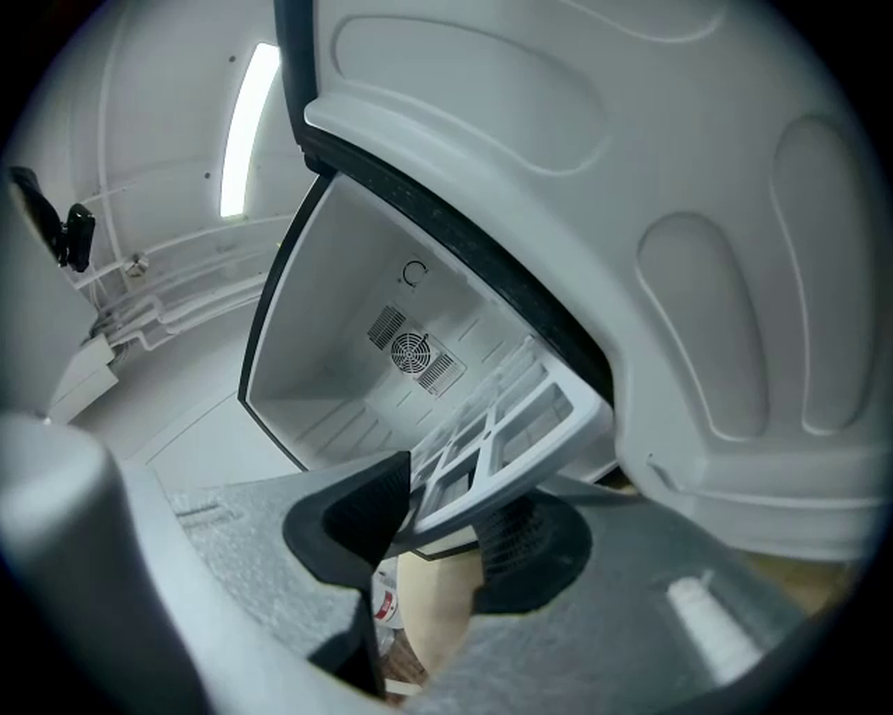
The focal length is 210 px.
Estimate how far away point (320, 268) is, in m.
0.23
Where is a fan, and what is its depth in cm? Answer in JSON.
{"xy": [409, 351], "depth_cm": 41.2}
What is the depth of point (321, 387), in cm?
41.2
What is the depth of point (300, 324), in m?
0.28
